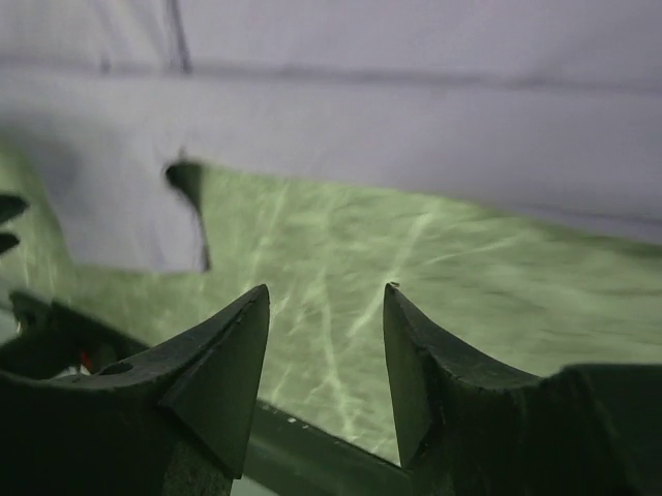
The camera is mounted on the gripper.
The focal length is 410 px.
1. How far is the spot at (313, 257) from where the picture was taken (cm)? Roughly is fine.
25 centimeters.
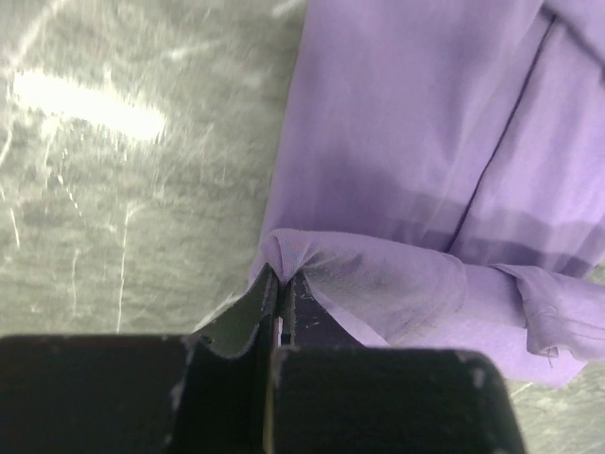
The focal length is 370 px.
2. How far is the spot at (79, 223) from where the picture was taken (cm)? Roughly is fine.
17 centimeters.
